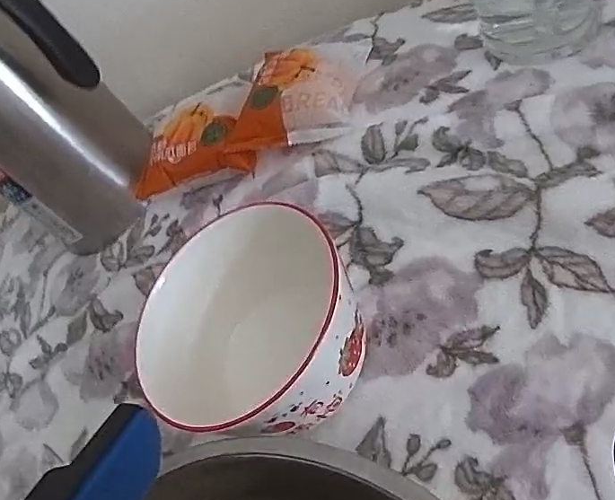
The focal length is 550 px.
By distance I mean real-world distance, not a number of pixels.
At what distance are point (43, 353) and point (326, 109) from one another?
29.2cm

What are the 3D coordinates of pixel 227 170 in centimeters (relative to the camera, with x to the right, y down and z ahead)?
(-5.9, -5.8, 39.8)

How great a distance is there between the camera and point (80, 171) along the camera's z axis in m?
0.407

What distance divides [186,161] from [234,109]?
5.1 cm

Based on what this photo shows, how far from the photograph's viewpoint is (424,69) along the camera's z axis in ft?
1.198

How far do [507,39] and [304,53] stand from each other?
0.140 meters

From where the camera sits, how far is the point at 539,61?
313 mm

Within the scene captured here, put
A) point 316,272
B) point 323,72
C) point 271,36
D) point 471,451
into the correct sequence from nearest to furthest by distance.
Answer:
point 471,451 < point 316,272 < point 323,72 < point 271,36

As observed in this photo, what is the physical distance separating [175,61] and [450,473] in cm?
45.4

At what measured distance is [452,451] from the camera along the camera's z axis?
8.71 inches

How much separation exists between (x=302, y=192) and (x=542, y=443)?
20.3cm

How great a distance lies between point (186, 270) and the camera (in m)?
0.291

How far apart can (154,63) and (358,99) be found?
9.78 inches

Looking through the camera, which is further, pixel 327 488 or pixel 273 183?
pixel 273 183

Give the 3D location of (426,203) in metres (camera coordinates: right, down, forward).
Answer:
(0.064, -0.025, 0.291)

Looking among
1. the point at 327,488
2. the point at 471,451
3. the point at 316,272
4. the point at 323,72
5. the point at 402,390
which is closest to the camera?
the point at 327,488

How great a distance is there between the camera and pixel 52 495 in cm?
8.1

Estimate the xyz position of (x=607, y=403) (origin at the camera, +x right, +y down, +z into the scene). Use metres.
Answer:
(0.121, 0.064, 0.196)

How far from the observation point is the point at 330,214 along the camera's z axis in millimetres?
326

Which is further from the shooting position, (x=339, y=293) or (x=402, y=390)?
(x=402, y=390)

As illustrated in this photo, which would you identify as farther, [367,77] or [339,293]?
[367,77]

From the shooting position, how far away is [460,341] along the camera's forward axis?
9.73 inches

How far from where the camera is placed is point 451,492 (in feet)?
0.693
